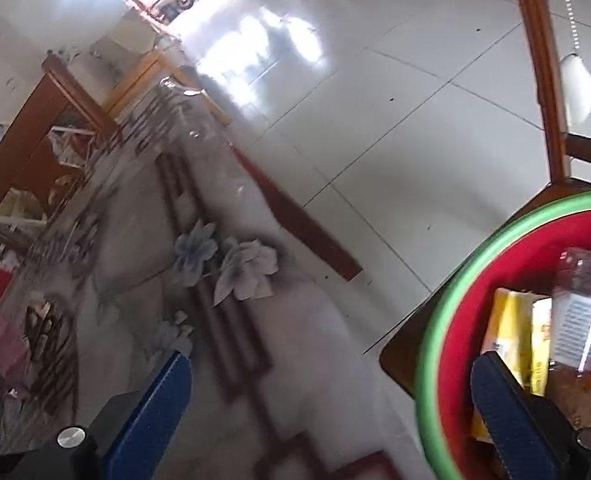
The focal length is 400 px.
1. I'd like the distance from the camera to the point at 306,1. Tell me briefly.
Along the camera's viewing axis, the point at 306,1 is 8.5 ft out.
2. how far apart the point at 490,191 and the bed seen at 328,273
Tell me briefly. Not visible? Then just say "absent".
absent
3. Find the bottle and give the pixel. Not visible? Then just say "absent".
582,313
